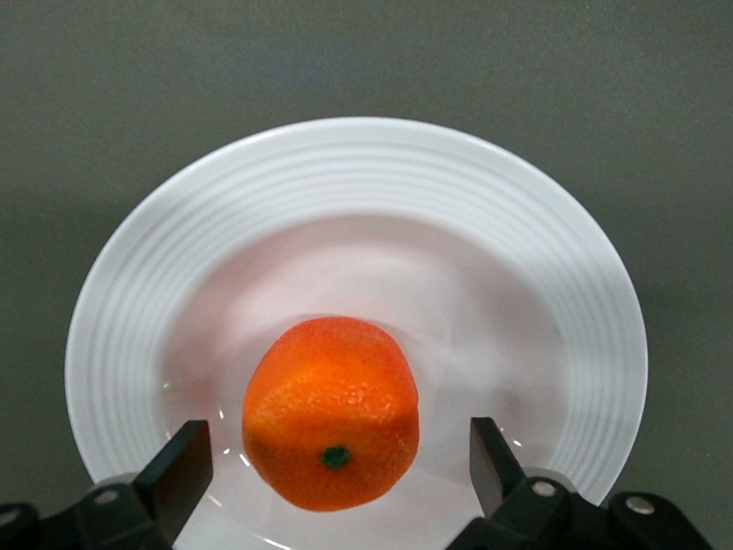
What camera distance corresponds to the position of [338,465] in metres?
0.14

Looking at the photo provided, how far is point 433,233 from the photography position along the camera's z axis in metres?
0.16

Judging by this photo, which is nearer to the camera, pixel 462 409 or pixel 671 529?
pixel 671 529

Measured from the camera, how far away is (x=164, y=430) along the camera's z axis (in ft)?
0.58

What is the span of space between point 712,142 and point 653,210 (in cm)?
3.2

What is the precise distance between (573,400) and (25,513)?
0.18 metres

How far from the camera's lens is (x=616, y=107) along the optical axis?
6.56 inches

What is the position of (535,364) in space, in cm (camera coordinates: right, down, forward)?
(6.7, 3.4, 17.8)

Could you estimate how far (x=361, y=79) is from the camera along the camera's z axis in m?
0.16

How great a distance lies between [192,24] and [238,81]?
0.02 meters

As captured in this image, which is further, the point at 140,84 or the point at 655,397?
the point at 655,397

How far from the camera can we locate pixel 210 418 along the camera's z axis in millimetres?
190

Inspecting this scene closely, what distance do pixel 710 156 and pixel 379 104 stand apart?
132mm

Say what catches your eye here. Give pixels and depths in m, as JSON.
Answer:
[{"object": "orange", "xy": [332, 411], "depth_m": 0.138}]

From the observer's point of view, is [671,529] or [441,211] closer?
[671,529]

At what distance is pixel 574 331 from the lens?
0.17 meters

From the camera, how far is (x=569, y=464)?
0.18 m

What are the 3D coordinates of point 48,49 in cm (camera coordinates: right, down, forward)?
(-11.4, -8.2, 15.7)
